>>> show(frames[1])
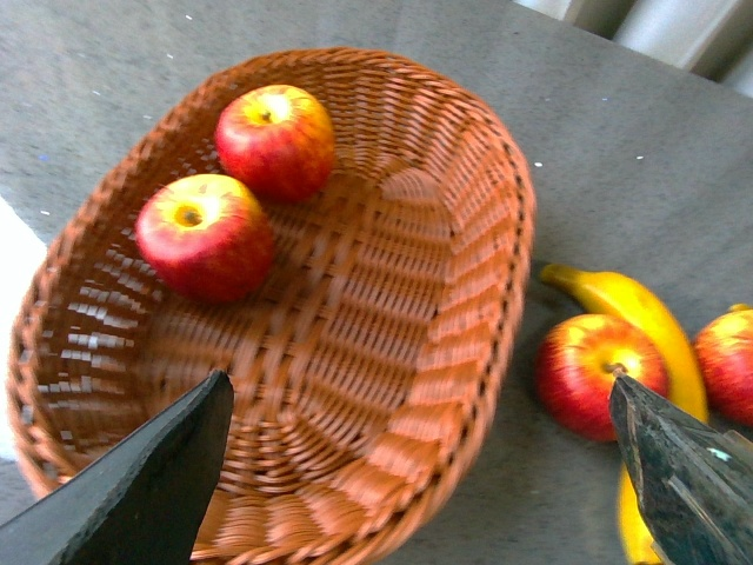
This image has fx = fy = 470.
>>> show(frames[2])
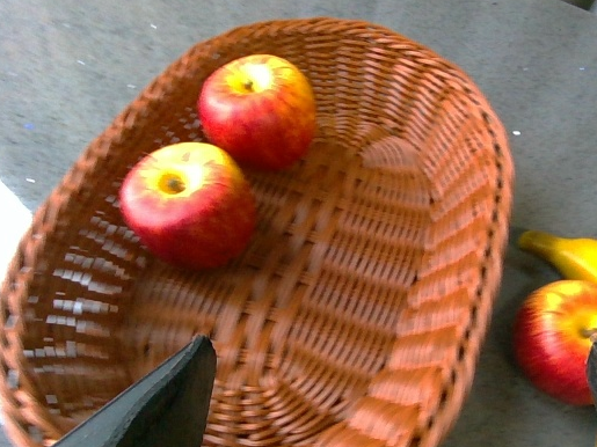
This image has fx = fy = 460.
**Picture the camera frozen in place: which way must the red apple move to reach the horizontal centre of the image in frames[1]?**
right

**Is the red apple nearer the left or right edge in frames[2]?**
left

